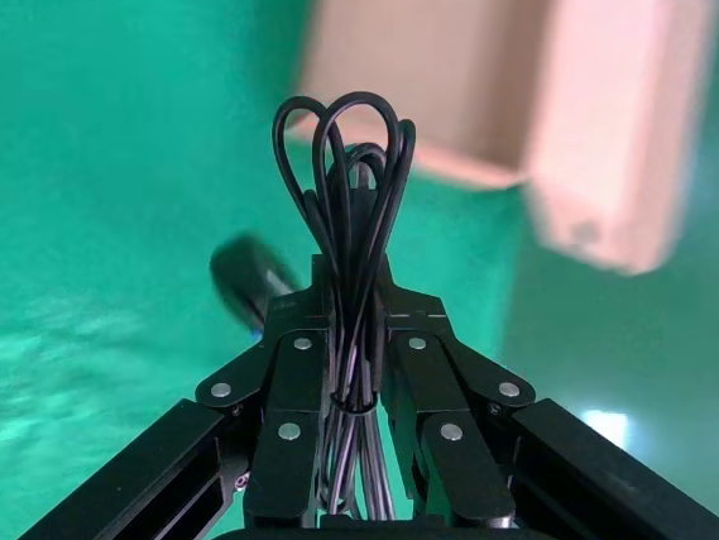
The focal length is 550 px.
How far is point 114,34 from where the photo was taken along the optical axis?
348mm

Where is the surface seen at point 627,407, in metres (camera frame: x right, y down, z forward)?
(0.248, 0.129, 0.531)

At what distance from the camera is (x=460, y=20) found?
17.10 inches

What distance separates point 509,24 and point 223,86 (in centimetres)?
23.7

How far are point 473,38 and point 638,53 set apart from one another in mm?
160

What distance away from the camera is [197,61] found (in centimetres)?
36.8

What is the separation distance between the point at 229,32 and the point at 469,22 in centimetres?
18.9

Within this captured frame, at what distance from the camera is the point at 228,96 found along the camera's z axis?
37.7cm

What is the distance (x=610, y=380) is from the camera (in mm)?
520

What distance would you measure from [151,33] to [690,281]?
1.680ft

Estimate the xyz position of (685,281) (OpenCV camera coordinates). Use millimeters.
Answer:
(303, 11, 536)

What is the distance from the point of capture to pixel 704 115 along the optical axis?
52.8 cm

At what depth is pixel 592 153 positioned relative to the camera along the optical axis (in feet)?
1.594

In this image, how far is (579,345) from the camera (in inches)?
19.87

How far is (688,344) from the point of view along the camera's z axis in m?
0.546

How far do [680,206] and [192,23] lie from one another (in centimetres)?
45.2

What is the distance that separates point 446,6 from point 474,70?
0.052 meters

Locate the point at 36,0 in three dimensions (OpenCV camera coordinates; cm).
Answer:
(-20.4, -17.0, 33.0)
